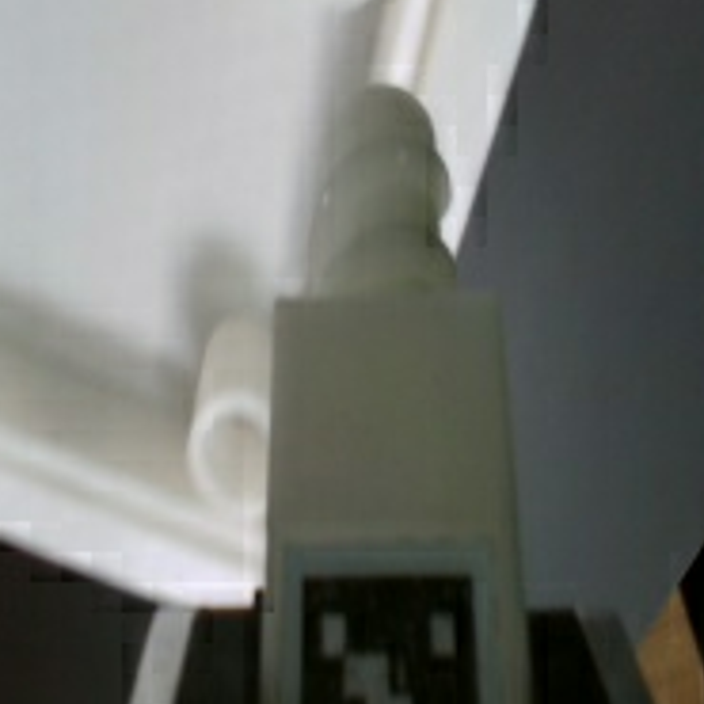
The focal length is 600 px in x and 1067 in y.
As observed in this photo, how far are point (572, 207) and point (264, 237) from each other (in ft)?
0.340

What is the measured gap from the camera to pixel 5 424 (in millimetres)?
203

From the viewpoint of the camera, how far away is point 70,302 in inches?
8.10

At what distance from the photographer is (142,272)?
0.202 m

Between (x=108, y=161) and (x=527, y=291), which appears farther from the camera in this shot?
(x=527, y=291)

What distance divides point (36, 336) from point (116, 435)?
1.32 inches

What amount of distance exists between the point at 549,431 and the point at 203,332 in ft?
0.438

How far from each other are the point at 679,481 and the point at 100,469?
22.4cm

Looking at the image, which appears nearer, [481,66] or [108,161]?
[481,66]

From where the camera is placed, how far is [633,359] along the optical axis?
227mm

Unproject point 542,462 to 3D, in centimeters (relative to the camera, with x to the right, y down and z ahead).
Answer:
(7.6, 2.5, 24.1)

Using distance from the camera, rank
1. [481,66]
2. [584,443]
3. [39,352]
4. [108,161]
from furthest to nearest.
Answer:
[584,443] > [39,352] > [108,161] > [481,66]

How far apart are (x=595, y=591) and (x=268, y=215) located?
6.95 inches

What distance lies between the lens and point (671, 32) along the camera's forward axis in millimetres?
185

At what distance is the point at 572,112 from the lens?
19.2 centimetres

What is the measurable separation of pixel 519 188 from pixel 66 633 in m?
0.226

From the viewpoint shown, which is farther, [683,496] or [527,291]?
[683,496]

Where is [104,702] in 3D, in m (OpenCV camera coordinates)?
(-0.121, 0.096, 0.294)

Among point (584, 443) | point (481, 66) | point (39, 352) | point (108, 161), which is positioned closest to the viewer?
point (481, 66)

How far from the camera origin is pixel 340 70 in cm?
18.0

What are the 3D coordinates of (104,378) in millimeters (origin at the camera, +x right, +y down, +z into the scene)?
(-90, 5, 217)

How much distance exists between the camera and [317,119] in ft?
0.607

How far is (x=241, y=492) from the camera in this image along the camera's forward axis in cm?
20.7
